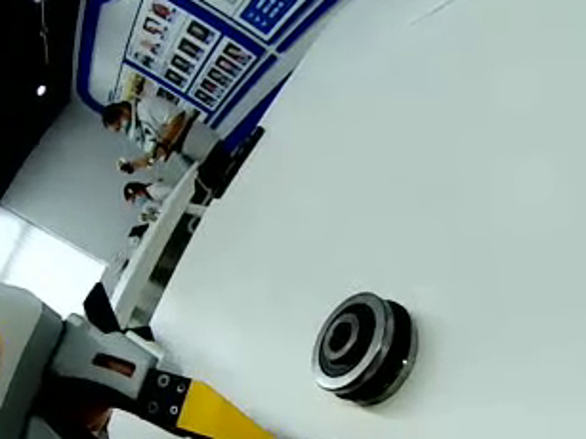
Query: Which is closer: the spot at (340,371), the spot at (172,369)?
Result: spot at (340,371)
Query: Estimate the distance between the camera and the spot at (317,249). (Unit: cm) Round it. Leave out the unit.
Result: 26
Query: Would the spot at (35,188) be farther from the viewpoint than the spot at (285,176)? Write 1 for yes and 0 for no.
Result: 1
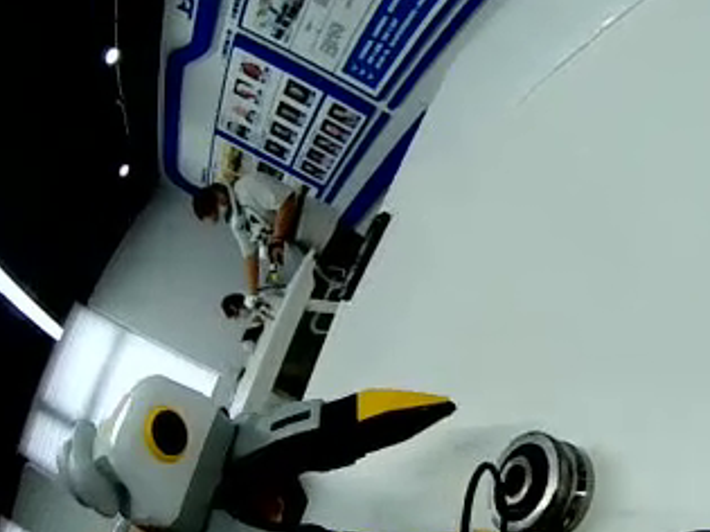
Query: Which is closer: the spot at (406,107), the spot at (330,395)?
Result: spot at (330,395)
Query: Estimate the distance between the camera and the spot at (330,280). (Unit: cm) Round it. Leave out the unit.
Result: 239
Query: Would the spot at (553,61) be farther from the viewpoint than the spot at (418,512)? Write 1 for yes and 0 for no.
Result: 1
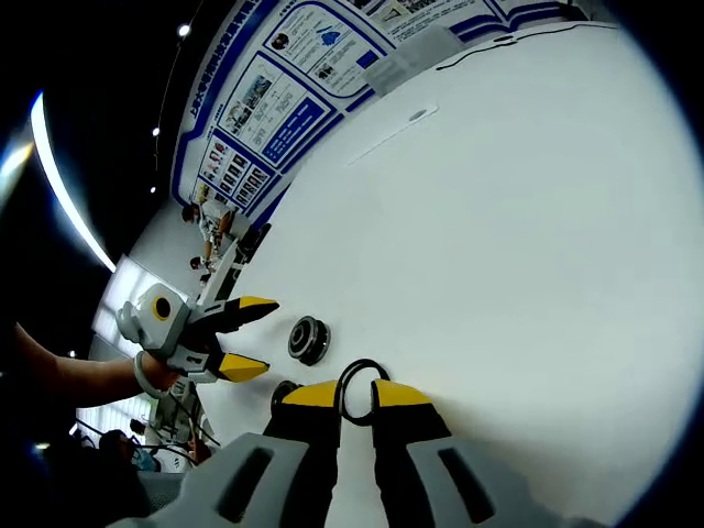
Query: Which is closer: the spot at (171,233), the spot at (382,333)?
Result: spot at (382,333)
Query: Estimate the distance between the camera and the spot at (312,118). (Unit: cm) Round it. Leave out the unit.
Result: 195
Query: Would the spot at (451,338) be farther from the viewpoint than the spot at (473,194)? Write 1 for yes and 0 for no.
Result: 0
